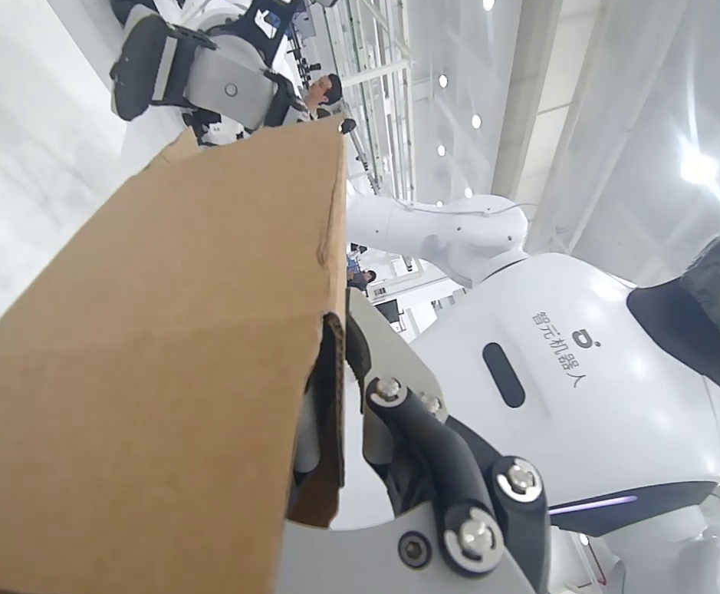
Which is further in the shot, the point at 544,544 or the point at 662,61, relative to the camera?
the point at 662,61

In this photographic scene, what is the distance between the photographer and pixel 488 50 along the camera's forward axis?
5.049 metres

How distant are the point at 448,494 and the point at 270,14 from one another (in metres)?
0.361

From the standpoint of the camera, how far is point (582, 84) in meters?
4.647

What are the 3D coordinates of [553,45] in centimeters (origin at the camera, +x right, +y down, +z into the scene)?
(230.5, -298.7, 428.0)

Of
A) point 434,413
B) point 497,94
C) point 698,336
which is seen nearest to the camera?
point 434,413

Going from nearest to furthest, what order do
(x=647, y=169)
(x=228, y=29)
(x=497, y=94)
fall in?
(x=228, y=29)
(x=647, y=169)
(x=497, y=94)

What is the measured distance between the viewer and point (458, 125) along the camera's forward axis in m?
6.183

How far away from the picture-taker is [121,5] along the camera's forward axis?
71.17 inches

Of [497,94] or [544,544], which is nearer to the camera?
[544,544]

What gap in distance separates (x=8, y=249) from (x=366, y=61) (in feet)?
21.010

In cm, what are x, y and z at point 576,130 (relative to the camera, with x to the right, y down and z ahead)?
(292.4, -225.0, 498.3)

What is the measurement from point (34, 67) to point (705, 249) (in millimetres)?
773

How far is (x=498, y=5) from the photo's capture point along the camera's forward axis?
14.839 feet

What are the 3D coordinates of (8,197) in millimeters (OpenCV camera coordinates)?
(-315, -89, 295)

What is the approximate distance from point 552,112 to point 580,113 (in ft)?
1.189

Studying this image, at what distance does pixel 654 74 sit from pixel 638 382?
16.222ft

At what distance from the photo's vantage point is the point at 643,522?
32.4cm

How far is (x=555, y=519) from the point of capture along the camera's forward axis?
1.145 ft

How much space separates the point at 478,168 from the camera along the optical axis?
6.482m

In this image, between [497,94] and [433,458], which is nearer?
[433,458]

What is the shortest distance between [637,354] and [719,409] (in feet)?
0.352

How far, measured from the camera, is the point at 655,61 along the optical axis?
11.840 ft
